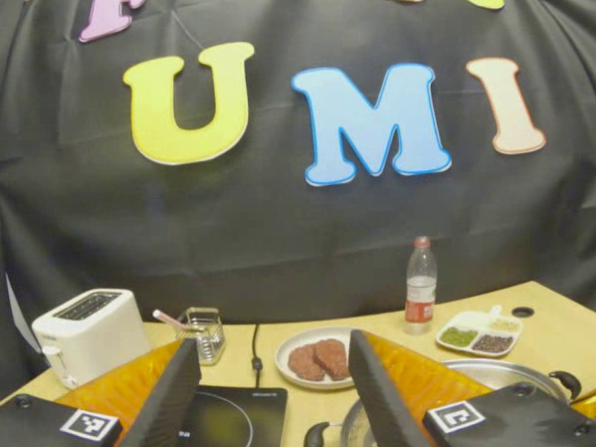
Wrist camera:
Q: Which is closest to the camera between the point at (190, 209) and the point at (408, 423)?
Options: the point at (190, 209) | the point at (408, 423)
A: the point at (408, 423)
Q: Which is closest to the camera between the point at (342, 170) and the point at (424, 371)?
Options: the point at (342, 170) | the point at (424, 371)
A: the point at (424, 371)
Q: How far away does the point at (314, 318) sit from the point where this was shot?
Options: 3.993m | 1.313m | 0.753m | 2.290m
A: 0.753m
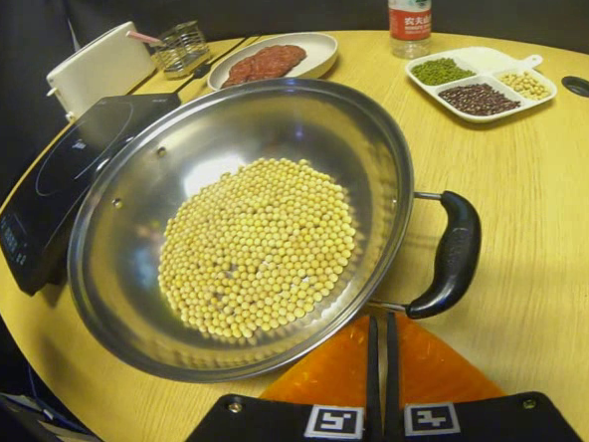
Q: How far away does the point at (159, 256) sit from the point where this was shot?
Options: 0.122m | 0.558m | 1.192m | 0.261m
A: 0.261m
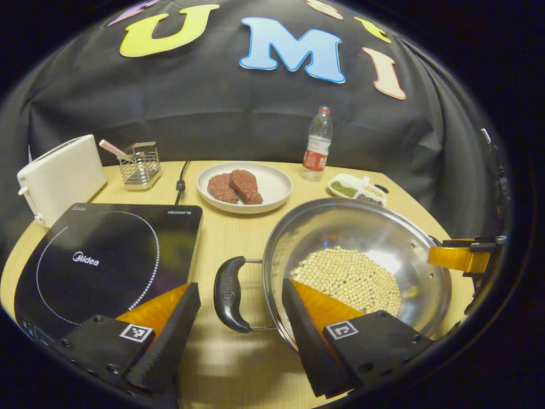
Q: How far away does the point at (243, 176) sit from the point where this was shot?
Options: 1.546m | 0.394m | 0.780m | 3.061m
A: 0.394m
